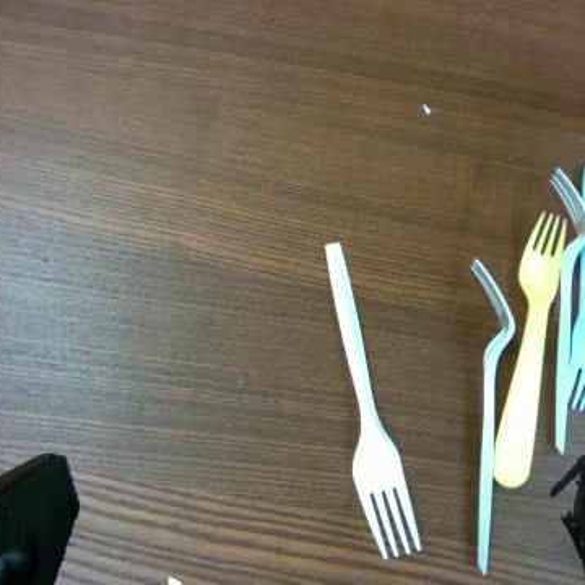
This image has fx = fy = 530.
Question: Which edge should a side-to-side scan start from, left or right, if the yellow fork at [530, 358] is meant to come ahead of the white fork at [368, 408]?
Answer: right

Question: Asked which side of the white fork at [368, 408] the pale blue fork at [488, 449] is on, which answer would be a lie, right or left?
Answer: left

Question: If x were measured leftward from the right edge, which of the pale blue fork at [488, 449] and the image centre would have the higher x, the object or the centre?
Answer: the centre

